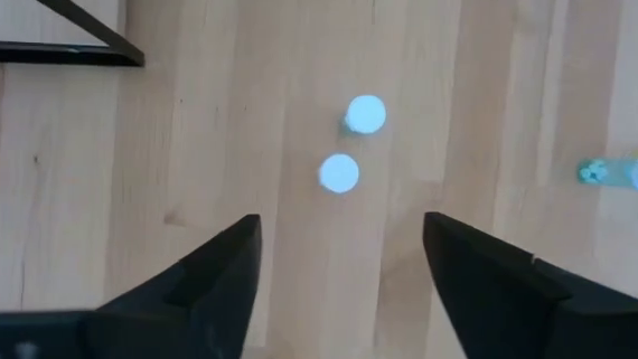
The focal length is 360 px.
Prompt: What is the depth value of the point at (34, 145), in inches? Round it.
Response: 12in

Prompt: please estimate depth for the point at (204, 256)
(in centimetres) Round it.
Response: 8cm

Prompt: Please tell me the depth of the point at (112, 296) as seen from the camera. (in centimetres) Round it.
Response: 31cm

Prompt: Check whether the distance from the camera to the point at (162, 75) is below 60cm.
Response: yes

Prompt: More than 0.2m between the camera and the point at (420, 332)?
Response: yes

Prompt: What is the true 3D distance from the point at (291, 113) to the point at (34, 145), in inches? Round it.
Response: 9in

